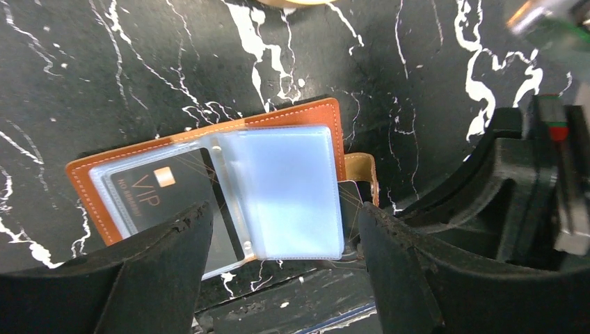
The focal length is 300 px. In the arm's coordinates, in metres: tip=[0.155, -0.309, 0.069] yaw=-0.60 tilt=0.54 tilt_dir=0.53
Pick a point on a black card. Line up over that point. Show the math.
Black card: at (163, 186)
Spot straight below the gripper: (271, 179)
Gap right in the picture: about -0.061 m
Gap up in the picture: about -0.001 m
Picture right, in the arm's axes = (cos(yaw), sin(yaw)) = (cos(-0.60), sin(-0.60)) = (0.825, -0.565)
Picture up, in the arm's axes = (-sin(yaw), cos(yaw)) = (0.565, 0.825)
Move = gap right * picture right + gap up * picture up = -0.061 * (0.825, -0.565) + (-0.001) * (0.565, 0.825) = (-0.051, 0.034) m
Target = tip + move = (0.155, -0.309) + (-0.051, 0.034) = (0.104, -0.275) m
Length of the move = sqrt((-0.051)^2 + 0.034^2) = 0.061 m
Already lined up (within 0.02 m)? 0.061 >= 0.02, so no
